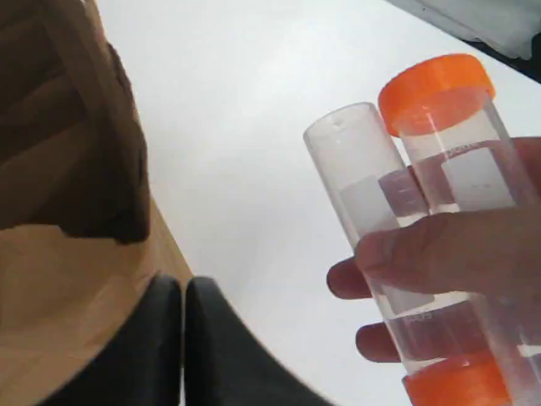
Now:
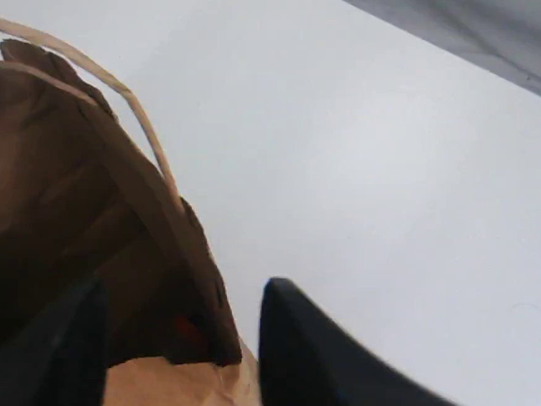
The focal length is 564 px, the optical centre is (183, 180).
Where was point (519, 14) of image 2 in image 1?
out of view
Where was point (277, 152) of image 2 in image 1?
[144, 66]
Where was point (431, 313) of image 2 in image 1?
[295, 230]
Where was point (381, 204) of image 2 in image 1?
[250, 120]
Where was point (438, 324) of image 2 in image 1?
[301, 241]
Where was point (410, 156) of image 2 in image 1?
[282, 69]
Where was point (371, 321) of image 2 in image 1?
[236, 242]
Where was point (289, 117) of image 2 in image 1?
[158, 26]
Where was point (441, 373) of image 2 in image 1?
[302, 291]
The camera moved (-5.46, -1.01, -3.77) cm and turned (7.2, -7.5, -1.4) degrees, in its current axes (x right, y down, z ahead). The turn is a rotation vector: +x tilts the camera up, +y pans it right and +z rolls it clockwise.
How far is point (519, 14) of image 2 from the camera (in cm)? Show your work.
Match in image 1: out of view, so can't triangulate
Depth by eye ~ 51.0 cm
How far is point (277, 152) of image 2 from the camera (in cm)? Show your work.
Match in image 1: (144, 66)
Lens distortion: small
Corrected for the turn = (144, 66) rotated by (-7.2, 7.5, 1.4) degrees = (220, 138)
Shift in x = 220 - 277 = -57 px
Pixels from centre = 220 - 183 = 37 px
Depth = (focal length * move right - pixels from centre * move ahead) / shift = (564 * (-5.46) - 37 * (-3.77)) / (-57) = (-3079.44 - (-139.49)) / (-57) = -2939.95 / (-57) = 51.6 cm
